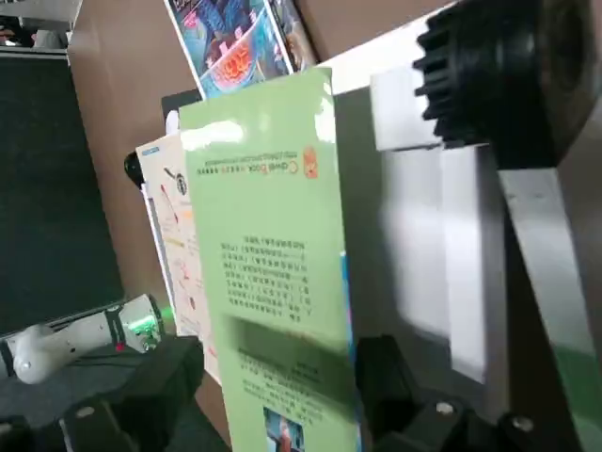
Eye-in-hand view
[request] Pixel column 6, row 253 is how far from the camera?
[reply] 1.546 m.
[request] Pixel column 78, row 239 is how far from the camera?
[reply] 1.697 m.
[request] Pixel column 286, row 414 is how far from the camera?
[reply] 0.171 m.
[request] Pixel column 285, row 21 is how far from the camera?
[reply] 0.345 m.
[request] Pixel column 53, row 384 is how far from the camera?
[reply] 1.200 m.
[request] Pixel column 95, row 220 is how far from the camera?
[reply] 1.732 m.
